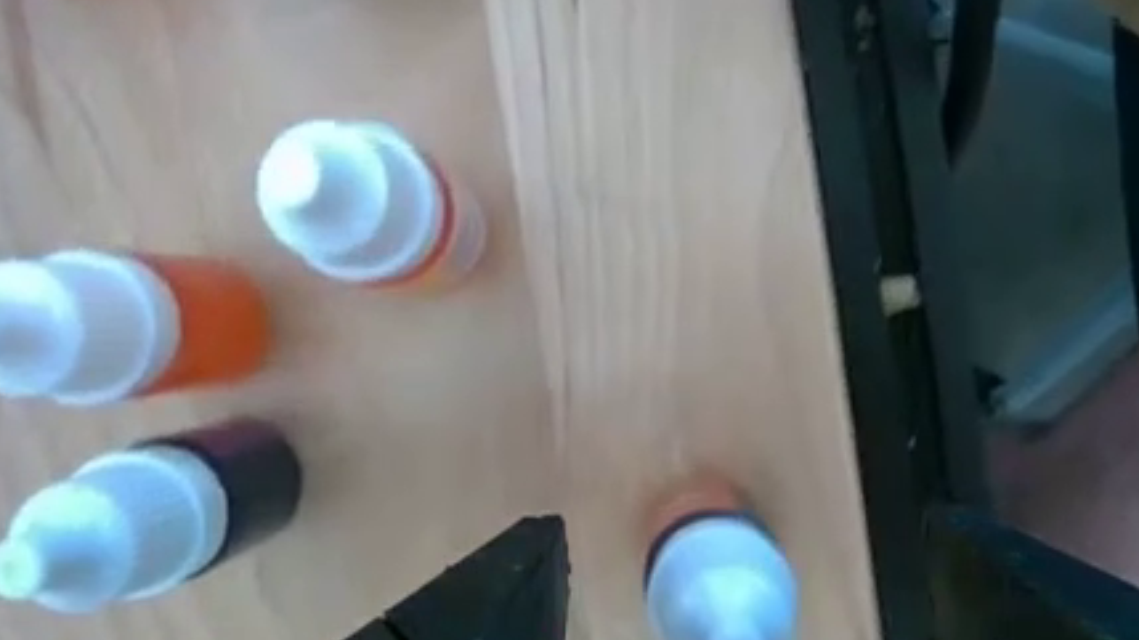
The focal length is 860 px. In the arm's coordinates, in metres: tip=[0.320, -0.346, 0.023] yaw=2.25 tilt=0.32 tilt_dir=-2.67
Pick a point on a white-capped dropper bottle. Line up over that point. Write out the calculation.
White-capped dropper bottle: pixel (367, 211)
Going straight down, the gripper lands at: (739, 531)
Gap right in the image ≈ -0.041 m
Gap up in the image ≈ 0.037 m
Image right, in the arm's axes = (cos(yaw), sin(yaw)) = (cos(2.25), sin(2.25)) = (-0.628, 0.778)
Image up, in the arm's axes = (-sin(yaw), cos(yaw)) = (-0.778, -0.628)
Move = gap right × image right + gap up × image up = -0.041 × (-0.628, 0.778) + 0.037 × (-0.778, -0.628) = (-0.003, -0.055) m
Target = tip + move = (0.320, -0.346) + (-0.003, -0.055) = (0.317, -0.401) m
Distance to move = √((-0.003)² + (-0.055)²) = 0.055 m
Lined up before the move (within 0.02 m)? 0.055 ≥ 0.02, so no
